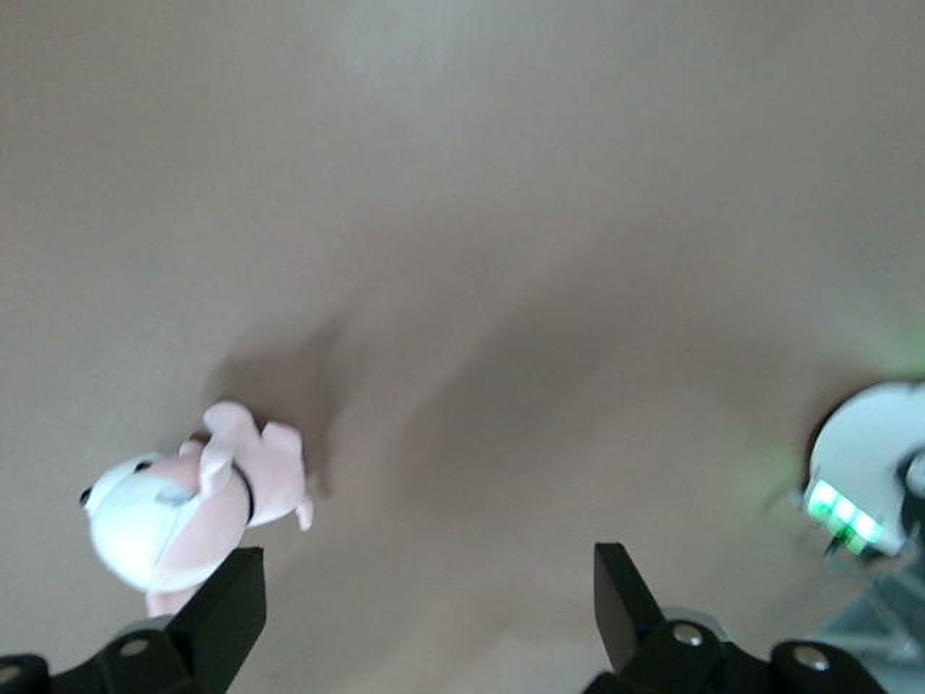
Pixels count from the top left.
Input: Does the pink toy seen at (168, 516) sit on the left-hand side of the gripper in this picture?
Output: Yes
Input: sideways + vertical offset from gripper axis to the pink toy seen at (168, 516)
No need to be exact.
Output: 0.20 m left, 0.09 m down
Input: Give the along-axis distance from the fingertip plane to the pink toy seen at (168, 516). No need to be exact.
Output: 0.22 m
